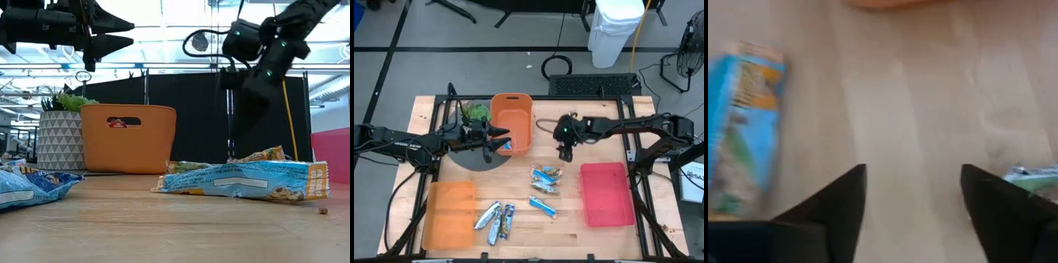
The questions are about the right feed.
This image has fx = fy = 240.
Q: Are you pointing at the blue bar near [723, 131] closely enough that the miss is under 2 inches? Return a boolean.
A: False
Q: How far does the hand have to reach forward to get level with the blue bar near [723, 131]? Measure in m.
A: 0.046 metres
